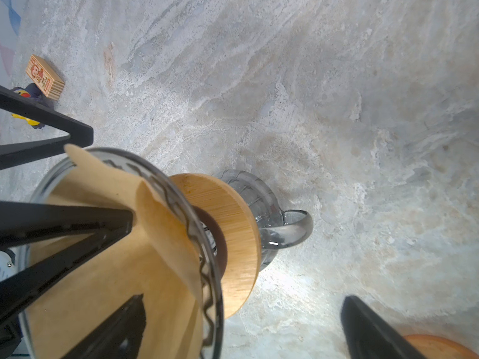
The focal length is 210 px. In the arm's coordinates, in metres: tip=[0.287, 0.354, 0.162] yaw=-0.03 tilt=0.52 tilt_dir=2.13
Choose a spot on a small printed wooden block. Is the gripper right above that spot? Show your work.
Small printed wooden block: at (45, 76)
Spot straight below the gripper: (242, 306)
Error right in the image ≈ -0.342 m
Error up in the image ≈ 0.196 m
Image right, in the arm's axes = (cos(yaw), sin(yaw)) = (cos(-0.03), sin(-0.03)) = (1.000, -0.030)
Image up, in the arm's axes = (-sin(yaw), cos(yaw)) = (0.030, 1.000)
Move = error right * image right + error up * image up = -0.342 * (1.000, -0.030) + 0.196 * (0.030, 1.000) = (-0.336, 0.206) m
Goal = tip + move = (0.287, 0.354) + (-0.336, 0.206) = (-0.049, 0.560) m
Length of the move = sqrt((-0.336)^2 + 0.206^2) = 0.394 m
Lined up (within 0.02 m)? 0.394 >= 0.02, so no
